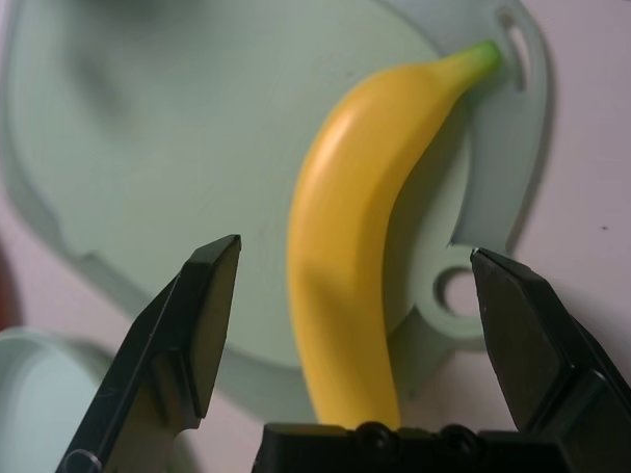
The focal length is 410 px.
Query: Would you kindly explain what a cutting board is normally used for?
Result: It is normally used as a surface for chopping and preparing food.
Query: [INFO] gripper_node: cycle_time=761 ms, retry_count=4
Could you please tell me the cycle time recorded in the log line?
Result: The recorded cycle time is 761 ms.
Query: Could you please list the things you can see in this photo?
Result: I can see a banana, a pale green board with a ring-shaped part, part of a pale round dish, and the black gripper fingers, all above a light pinkish surface.
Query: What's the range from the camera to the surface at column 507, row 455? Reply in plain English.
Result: From where the picture was taken, the surface at column 507, row 455 is about 58 mm away.
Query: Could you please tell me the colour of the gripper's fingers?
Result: Black
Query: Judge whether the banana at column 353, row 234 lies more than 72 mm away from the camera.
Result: yep
